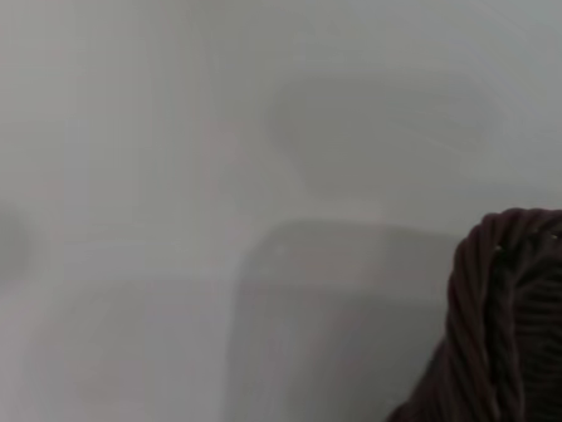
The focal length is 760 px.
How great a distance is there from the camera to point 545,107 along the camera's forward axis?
1.156 ft

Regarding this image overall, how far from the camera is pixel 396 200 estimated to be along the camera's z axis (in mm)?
310

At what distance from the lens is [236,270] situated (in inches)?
10.92

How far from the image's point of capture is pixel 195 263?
27.3cm

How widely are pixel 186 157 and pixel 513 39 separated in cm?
17.5

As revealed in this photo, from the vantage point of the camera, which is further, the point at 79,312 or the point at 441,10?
the point at 441,10

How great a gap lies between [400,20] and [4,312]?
0.679ft

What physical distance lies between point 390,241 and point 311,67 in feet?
0.262

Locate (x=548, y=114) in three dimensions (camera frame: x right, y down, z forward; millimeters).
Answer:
(123, -44, 351)

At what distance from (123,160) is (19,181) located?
36 mm

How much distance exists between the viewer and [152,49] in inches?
11.60

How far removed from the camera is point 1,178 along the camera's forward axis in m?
0.259

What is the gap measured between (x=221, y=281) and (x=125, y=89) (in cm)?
8.0

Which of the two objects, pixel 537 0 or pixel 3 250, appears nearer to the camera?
pixel 3 250

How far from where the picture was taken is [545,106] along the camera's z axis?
352mm

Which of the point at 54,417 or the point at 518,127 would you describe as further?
the point at 518,127

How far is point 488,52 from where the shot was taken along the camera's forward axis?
1.154 feet

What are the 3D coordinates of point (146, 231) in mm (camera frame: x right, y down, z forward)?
(-47, 7, 270)

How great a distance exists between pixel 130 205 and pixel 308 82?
0.305 feet

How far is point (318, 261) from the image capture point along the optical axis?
29.0 cm

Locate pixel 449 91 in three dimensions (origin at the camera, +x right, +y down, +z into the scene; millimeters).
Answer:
(75, -53, 336)
